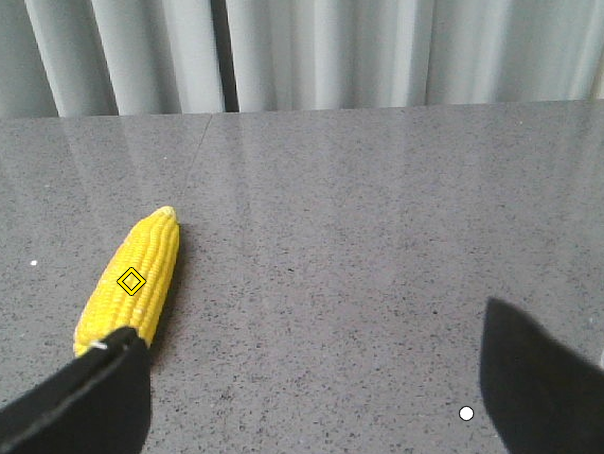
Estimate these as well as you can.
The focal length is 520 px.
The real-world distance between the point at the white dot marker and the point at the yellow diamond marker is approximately 242 millimetres.
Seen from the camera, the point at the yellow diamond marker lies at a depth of 377 millimetres.
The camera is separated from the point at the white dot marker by 330 millimetres.
